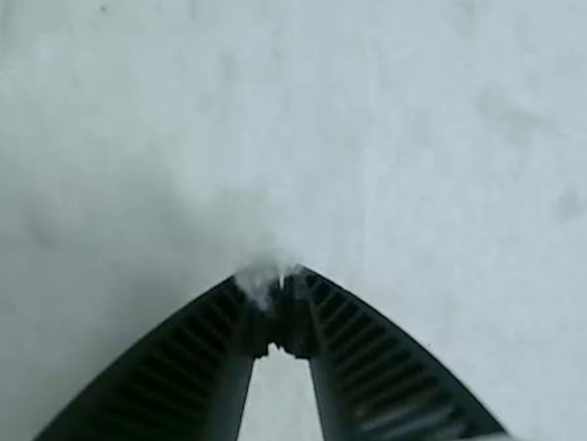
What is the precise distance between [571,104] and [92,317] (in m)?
0.157

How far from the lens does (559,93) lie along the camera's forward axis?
0.188m

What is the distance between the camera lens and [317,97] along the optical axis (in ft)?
0.543

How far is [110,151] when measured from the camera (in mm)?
153

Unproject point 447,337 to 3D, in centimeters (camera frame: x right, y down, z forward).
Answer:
(4.6, 3.4, 17.8)

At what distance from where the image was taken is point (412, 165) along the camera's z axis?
17.4cm

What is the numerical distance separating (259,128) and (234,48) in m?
0.023

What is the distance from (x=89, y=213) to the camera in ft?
0.497

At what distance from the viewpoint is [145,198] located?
0.509 ft

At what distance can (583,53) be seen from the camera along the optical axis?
19.1 cm

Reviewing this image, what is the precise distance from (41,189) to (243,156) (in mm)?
51

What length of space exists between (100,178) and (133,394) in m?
0.073

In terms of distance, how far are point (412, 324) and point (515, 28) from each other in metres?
0.097

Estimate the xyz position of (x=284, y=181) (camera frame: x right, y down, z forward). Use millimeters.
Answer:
(-3, -11, 163)

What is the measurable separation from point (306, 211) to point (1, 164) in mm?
77

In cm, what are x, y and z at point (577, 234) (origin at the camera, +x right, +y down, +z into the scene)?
(9.0, 0.4, 19.0)

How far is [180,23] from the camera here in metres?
0.157

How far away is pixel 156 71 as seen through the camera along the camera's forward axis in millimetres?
156
